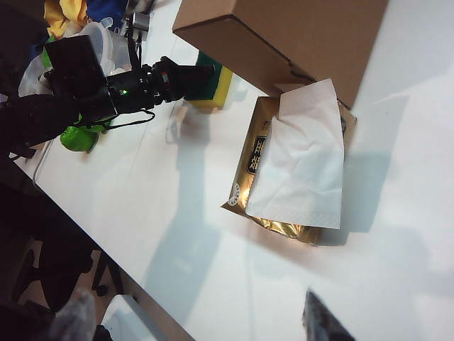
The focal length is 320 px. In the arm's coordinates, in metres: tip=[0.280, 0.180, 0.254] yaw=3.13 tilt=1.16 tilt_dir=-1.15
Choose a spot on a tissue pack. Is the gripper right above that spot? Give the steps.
Tissue pack: at (298, 170)
Spot straight below the gripper: (429, 314)
Offset right in the image ≈ -0.065 m
Offset up in the image ≈ 0.117 m
Image right, in the arm's axes = (cos(yaw), sin(yaw)) = (cos(3.13), sin(3.13)) = (-1.000, 0.012)
Image up, in the arm's axes = (-sin(yaw), cos(yaw)) = (-0.012, -1.000)
Move = offset right × image right + offset up × image up = -0.065 × (-1.000, 0.012) + 0.117 × (-0.012, -1.000) = (0.064, -0.118) m
New position = tip + move = (0.280, 0.180) + (0.064, -0.118) = (0.344, 0.062) m
Length of the move = √(0.064² + (-0.118)²) = 0.134 m
Lined up (within 0.02 m)? 0.134 ≥ 0.02, so no
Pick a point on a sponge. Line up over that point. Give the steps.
Sponge: at (212, 89)
Spot straight below the gripper: (429, 314)
Offset right in the image ≈ -0.216 m
Offset up in the image ≈ 0.305 m
Image right, in the arm's axes = (cos(yaw), sin(yaw)) = (cos(3.13), sin(3.13)) = (-1.000, 0.012)
Image up, in the arm's axes = (-sin(yaw), cos(yaw)) = (-0.012, -1.000)
Move = offset right × image right + offset up × image up = -0.216 × (-1.000, 0.012) + 0.305 × (-0.012, -1.000) = (0.212, -0.308) m
New position = tip + move = (0.280, 0.180) + (0.212, -0.308) = (0.492, -0.128) m
Length of the move = √(0.212² + (-0.308)²) = 0.374 m
Lined up to begin with (within 0.02 m)? 0.374 ≥ 0.02, so no
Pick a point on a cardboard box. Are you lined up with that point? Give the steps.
Cardboard box: at (283, 35)
Spot straight below the gripper: (429, 314)
Offset right in the image ≈ -0.025 m
Offset up in the image ≈ 0.196 m
Image right, in the arm's axes = (cos(yaw), sin(yaw)) = (cos(3.13), sin(3.13)) = (-1.000, 0.012)
Image up, in the arm's axes = (-sin(yaw), cos(yaw)) = (-0.012, -1.000)
Move = offset right × image right + offset up × image up = -0.025 × (-1.000, 0.012) + 0.196 × (-0.012, -1.000) = (0.023, -0.196) m
New position = tip + move = (0.280, 0.180) + (0.023, -0.196) = (0.303, -0.016) m
Length of the move = √(0.023² + (-0.196)²) = 0.197 m
Lined up (within 0.02 m)? 0.197 ≥ 0.02, so no
